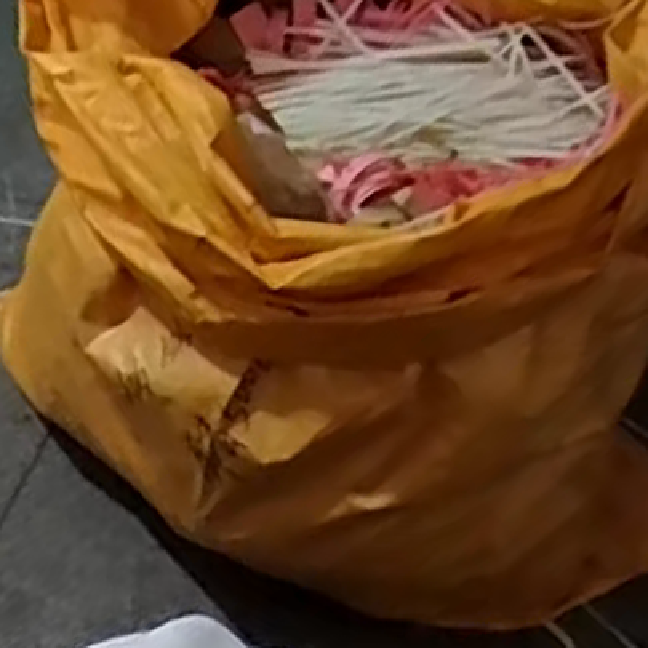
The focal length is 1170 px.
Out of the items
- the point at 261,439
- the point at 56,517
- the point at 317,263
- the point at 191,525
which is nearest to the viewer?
the point at 317,263

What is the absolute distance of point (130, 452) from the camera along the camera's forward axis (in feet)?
4.123

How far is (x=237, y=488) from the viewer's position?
3.795ft

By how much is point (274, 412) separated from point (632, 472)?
1.620 feet

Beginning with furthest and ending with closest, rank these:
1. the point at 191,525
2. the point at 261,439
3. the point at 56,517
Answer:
the point at 56,517
the point at 191,525
the point at 261,439

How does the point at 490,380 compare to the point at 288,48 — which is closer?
the point at 490,380

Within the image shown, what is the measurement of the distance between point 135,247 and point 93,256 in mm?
71

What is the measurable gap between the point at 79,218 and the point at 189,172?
16.6cm

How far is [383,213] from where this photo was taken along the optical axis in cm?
110.2

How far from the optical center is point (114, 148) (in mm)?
1093

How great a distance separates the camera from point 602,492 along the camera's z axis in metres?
1.359

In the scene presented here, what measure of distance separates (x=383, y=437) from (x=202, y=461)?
0.668 feet

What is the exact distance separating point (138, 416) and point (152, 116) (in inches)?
11.94

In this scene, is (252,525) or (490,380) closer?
(490,380)

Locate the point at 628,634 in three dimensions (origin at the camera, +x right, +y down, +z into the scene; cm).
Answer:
(34.2, 34.9, 130.3)

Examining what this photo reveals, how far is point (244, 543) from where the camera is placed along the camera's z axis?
1.214 meters

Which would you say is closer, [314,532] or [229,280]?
[229,280]

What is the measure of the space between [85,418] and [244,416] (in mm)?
285

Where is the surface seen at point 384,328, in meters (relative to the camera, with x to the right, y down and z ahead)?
(0.054, 0.005, 1.057)

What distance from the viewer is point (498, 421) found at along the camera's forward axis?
109.0 cm

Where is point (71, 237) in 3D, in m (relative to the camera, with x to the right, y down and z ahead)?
(-0.261, -0.088, 1.216)

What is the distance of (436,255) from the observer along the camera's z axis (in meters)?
0.985

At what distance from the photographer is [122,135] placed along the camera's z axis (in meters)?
1.084
